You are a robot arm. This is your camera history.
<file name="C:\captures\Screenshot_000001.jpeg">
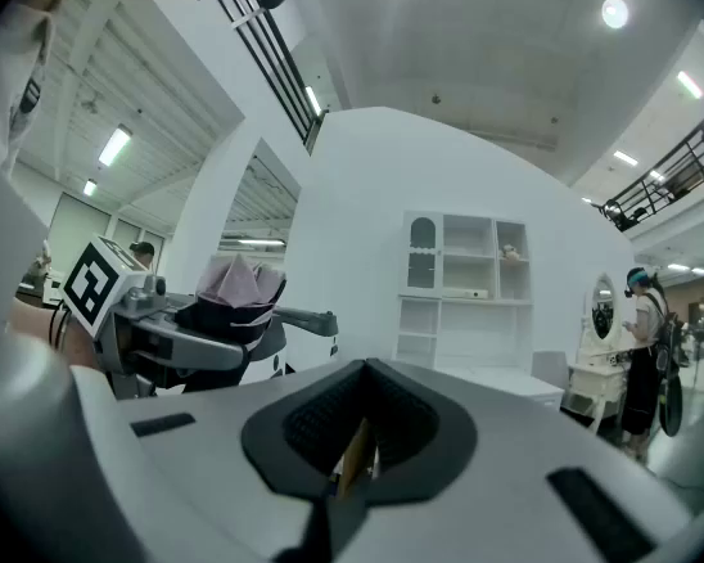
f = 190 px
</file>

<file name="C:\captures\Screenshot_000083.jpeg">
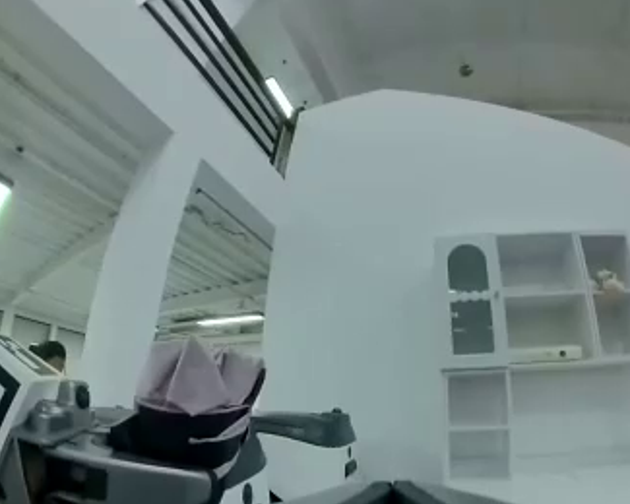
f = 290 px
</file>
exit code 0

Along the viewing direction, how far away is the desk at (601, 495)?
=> 42.0 cm.
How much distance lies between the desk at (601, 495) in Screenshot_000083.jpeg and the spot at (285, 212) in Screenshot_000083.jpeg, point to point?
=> 243.1 cm.
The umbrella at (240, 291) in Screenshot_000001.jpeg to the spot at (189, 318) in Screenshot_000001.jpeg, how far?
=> 7.0 cm.
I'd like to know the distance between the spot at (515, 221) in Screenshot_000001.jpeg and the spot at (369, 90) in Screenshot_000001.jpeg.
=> 416.0 cm.
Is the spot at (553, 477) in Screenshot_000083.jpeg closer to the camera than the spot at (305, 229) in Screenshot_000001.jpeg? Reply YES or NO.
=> YES.
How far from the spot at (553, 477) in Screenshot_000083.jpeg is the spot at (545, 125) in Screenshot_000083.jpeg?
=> 219.9 cm.
